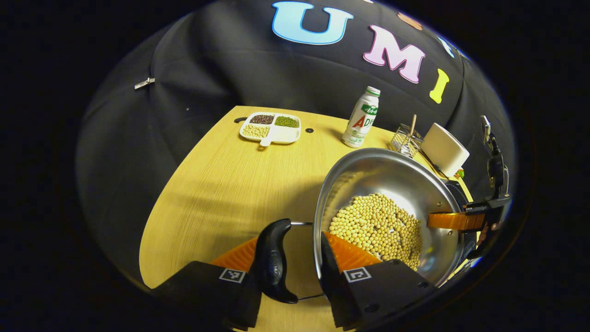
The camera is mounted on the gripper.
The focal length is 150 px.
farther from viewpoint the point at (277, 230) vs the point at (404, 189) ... the point at (404, 189)
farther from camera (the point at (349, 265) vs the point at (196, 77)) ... the point at (196, 77)
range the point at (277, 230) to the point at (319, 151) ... 0.283 metres
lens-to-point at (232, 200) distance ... 0.224 metres
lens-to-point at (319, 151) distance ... 0.364 metres
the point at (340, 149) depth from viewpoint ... 0.391 metres
